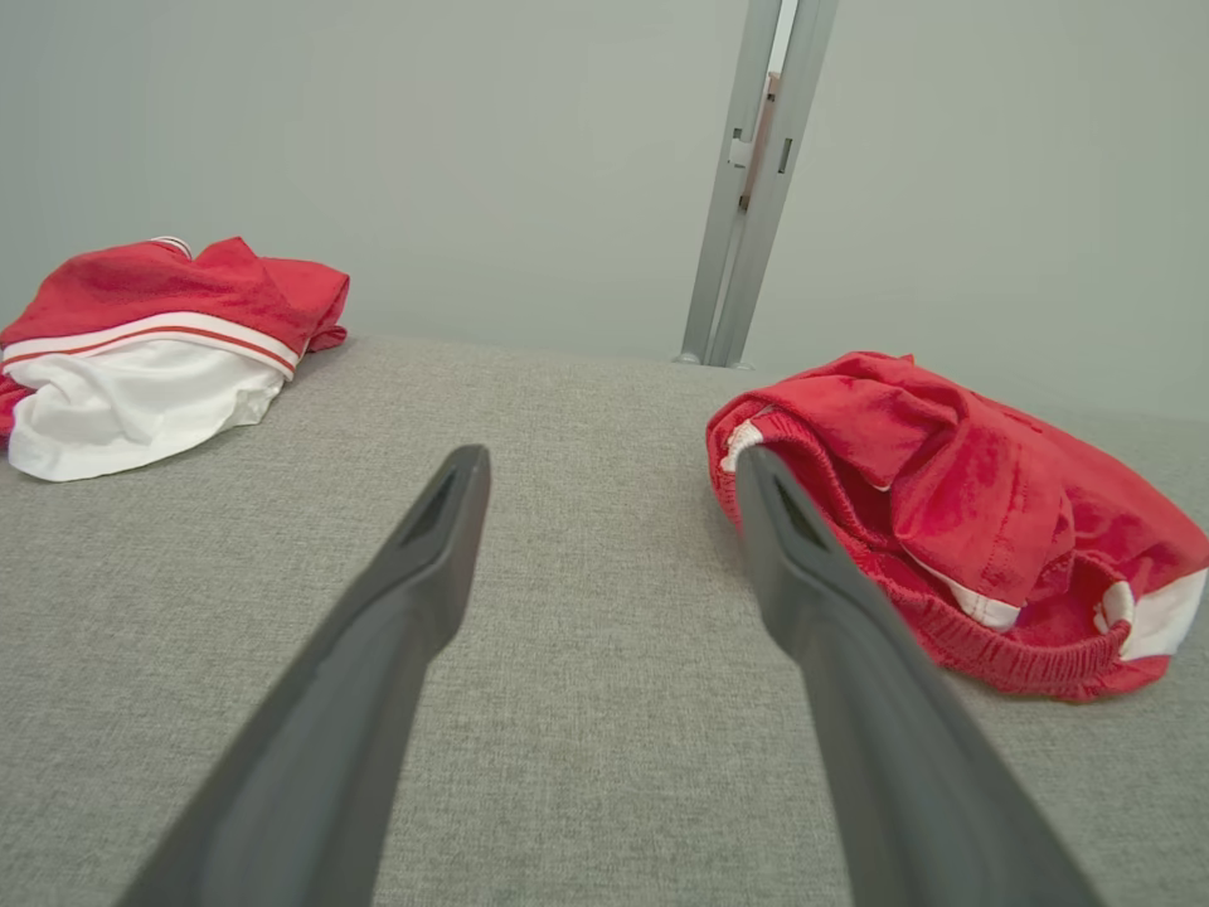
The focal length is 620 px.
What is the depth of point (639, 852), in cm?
17.4
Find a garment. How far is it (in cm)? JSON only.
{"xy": [1028, 549], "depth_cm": 23.4}
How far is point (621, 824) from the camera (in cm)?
18.0
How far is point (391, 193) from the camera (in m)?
0.674
